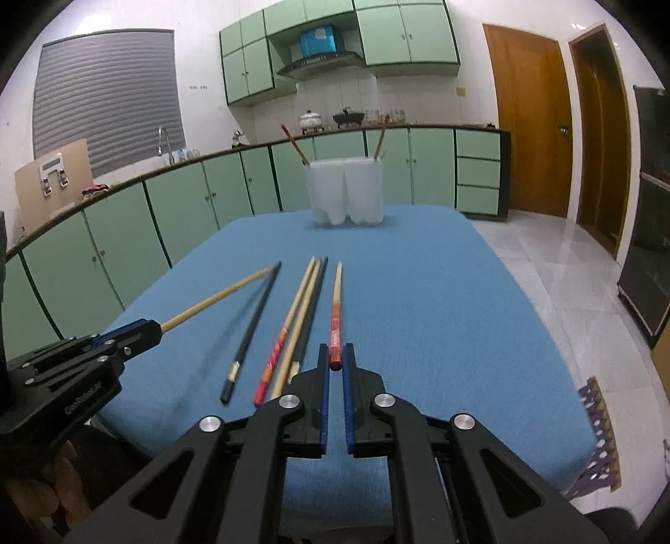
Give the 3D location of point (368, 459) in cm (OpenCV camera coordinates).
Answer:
(2.1, 10.8, 13.1)

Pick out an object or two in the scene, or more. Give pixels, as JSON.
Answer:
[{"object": "red patterned handle", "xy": [336, 322]}]

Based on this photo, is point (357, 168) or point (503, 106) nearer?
point (357, 168)

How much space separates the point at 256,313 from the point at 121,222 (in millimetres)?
1394

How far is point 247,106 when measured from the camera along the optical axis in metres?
2.414

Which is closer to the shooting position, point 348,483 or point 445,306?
point 348,483

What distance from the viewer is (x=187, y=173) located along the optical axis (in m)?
1.402

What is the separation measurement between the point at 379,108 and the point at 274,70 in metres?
1.129

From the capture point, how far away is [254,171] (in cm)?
206.1

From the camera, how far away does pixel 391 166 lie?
191.7 centimetres

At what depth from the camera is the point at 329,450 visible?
0.459 ft

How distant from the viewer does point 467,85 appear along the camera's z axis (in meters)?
1.636

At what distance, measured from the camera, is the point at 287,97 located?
2305 millimetres

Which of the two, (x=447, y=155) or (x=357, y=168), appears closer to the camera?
(x=357, y=168)

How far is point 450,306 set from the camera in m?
0.248

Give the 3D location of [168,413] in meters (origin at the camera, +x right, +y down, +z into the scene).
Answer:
(-0.142, 0.110, 0.165)

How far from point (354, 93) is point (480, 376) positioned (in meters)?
2.778

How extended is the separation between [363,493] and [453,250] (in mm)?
334
